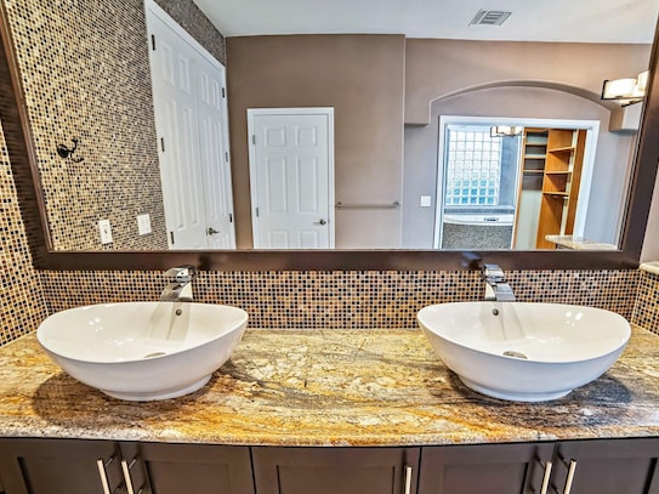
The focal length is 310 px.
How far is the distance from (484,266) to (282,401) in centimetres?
85

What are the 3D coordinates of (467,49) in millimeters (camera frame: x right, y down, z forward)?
(533, -758, 1163)

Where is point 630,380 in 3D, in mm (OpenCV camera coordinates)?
(877, 388, 852)

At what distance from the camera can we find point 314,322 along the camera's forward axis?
4.21 ft

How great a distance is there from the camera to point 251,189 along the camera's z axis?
4.28 feet

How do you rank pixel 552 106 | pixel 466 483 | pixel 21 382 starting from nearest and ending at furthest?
pixel 466 483 < pixel 21 382 < pixel 552 106

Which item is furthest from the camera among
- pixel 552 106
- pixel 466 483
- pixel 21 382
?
pixel 552 106

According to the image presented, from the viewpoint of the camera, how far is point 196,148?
4.28ft

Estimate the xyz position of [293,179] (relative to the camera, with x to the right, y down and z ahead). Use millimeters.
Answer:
(-146, -281, 1296)

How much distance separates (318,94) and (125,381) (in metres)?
1.13

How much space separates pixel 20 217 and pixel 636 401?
2.09 meters

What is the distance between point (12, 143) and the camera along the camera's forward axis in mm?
1198

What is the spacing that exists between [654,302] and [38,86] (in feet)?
7.95

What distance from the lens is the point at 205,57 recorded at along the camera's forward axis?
1258 millimetres

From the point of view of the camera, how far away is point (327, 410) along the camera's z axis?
81 centimetres

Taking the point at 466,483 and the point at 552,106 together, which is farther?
the point at 552,106

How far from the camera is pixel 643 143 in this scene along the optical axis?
1.07 m

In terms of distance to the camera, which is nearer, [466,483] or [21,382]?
[466,483]

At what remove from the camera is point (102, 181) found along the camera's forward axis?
4.26 feet

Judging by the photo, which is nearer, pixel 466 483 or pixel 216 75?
pixel 466 483

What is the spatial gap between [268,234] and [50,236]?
853 millimetres

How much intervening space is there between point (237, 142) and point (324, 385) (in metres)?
0.98

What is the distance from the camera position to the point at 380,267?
122 centimetres
